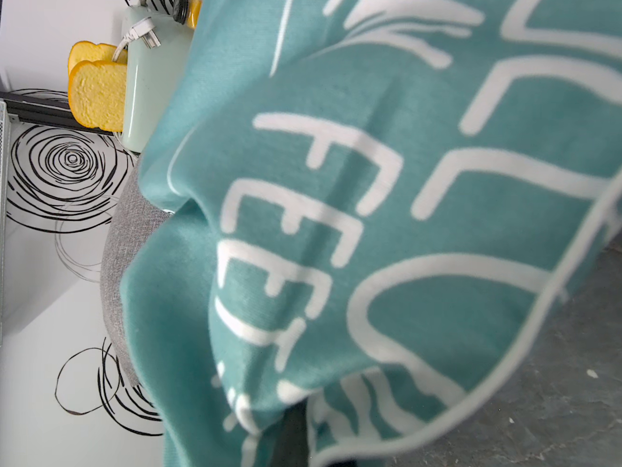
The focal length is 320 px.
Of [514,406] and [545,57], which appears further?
[514,406]

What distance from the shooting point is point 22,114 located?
0.726 meters

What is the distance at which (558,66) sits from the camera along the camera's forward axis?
6.5 centimetres

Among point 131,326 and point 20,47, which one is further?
point 20,47

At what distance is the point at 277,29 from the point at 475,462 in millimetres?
276

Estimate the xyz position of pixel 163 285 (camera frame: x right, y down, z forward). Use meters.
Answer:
(-0.047, 0.016, 0.103)

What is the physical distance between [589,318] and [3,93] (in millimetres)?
1037

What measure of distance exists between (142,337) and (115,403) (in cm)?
77.3

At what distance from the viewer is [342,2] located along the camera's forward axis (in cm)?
9.2

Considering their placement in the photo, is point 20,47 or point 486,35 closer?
point 486,35

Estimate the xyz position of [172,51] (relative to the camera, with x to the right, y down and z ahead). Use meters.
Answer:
(-0.227, -0.277, 0.528)

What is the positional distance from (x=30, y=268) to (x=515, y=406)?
86.4cm

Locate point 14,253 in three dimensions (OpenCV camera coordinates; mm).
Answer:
(-618, 38, 667)

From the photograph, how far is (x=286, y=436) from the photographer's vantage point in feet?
0.254

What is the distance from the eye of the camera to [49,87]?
28.83 inches

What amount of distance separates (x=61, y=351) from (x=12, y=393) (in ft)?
0.313

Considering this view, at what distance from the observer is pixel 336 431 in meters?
0.076

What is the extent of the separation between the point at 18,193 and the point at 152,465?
2.055 feet

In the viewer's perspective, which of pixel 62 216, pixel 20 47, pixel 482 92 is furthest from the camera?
pixel 62 216

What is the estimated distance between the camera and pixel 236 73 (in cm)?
12.0

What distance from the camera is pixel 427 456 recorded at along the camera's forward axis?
0.841 ft

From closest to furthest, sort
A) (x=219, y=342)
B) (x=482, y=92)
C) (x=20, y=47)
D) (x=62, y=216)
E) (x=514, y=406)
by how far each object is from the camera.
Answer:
(x=482, y=92), (x=219, y=342), (x=514, y=406), (x=20, y=47), (x=62, y=216)

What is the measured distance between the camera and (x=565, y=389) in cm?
18.5
